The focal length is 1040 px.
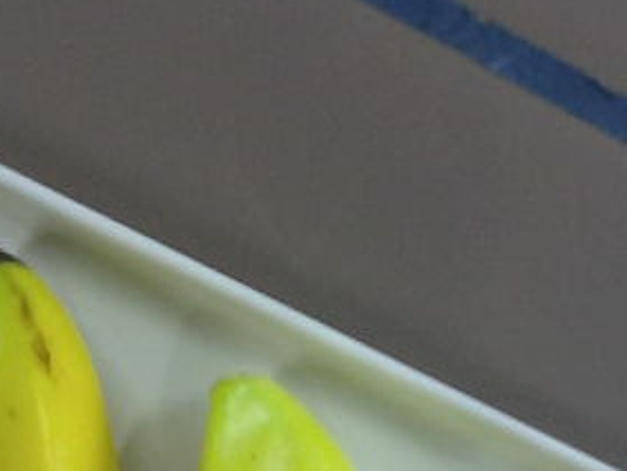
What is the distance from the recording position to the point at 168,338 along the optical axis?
21.4cm

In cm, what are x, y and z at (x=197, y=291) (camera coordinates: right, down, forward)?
(-2.3, 1.1, 21.2)

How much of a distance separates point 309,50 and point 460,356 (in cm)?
7.2

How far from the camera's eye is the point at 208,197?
0.219 metres

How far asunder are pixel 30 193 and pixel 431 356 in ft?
0.286

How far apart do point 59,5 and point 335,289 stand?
0.266 ft

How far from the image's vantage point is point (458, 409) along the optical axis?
20.9 cm

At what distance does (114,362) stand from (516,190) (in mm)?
91

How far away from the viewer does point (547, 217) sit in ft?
0.729

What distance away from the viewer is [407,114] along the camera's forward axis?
0.730ft

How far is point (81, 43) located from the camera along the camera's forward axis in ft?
0.724

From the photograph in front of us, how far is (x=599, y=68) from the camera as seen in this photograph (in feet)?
0.741

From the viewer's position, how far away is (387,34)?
22.4 centimetres

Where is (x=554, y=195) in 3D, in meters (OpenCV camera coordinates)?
(0.052, -0.009, 0.223)

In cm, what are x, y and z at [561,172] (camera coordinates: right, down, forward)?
(5.4, -1.4, 22.3)

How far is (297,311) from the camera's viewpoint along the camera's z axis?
0.217 metres

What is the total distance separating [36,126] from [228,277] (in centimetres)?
4.9
